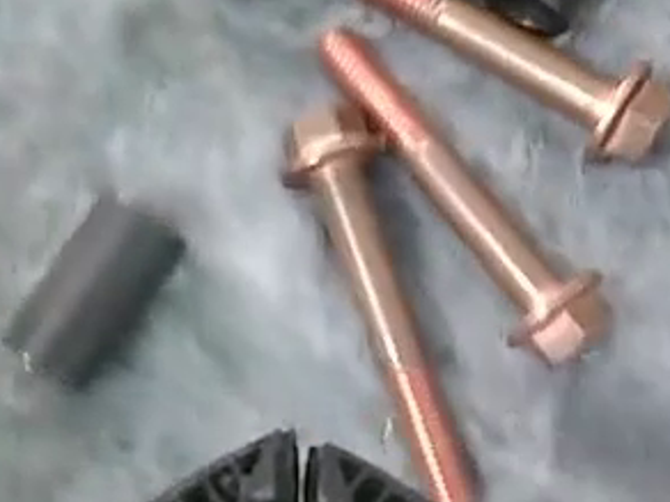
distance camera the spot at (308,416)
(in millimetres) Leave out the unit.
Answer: 197
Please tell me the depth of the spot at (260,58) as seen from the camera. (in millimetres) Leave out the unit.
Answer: 212
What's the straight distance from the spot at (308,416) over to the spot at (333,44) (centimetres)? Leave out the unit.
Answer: 7.2
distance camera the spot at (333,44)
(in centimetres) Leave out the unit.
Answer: 20.4
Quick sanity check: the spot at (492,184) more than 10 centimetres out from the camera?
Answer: yep
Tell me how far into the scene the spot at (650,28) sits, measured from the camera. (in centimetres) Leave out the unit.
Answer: 20.1
